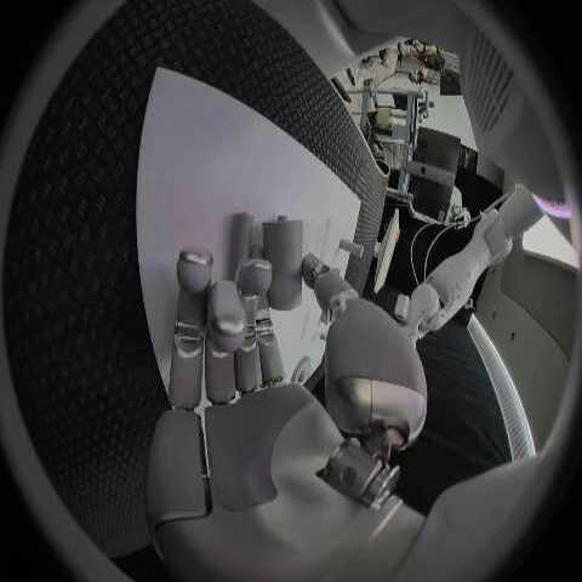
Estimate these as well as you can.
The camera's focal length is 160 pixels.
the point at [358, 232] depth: 0.382 m
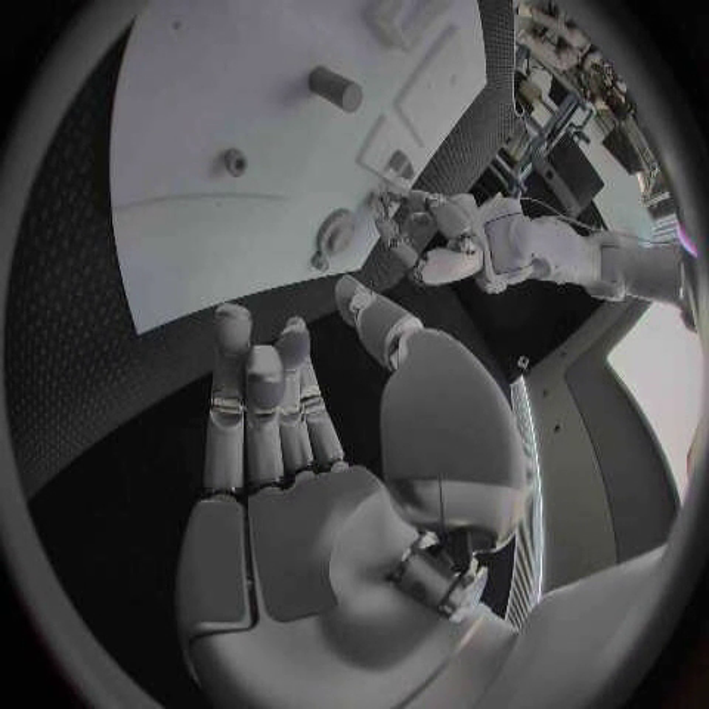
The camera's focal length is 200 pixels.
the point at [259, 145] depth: 0.100 m
